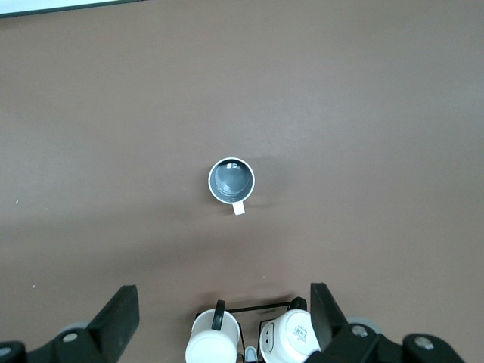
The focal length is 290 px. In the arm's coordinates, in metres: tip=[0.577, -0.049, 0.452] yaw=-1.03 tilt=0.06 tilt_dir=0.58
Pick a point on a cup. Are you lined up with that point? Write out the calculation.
Cup: at (231, 177)
Where the gripper would land: (236, 202)
Error right in the image ≈ -0.013 m
Error up in the image ≈ 0.045 m
Image right, in the arm's axes = (cos(yaw), sin(yaw)) = (cos(-1.03), sin(-1.03)) = (0.515, -0.857)
Image up, in the arm's axes = (-sin(yaw), cos(yaw)) = (0.857, 0.515)
Move = error right × image right + error up × image up = -0.013 × (0.515, -0.857) + 0.045 × (0.857, 0.515) = (0.032, 0.034) m
Target = tip + move = (0.577, -0.049) + (0.032, 0.034) = (0.609, -0.015) m
Distance to move = √(0.032² + 0.034²) = 0.047 m
Lined up (within 0.02 m)? 0.047 ≥ 0.02, so no
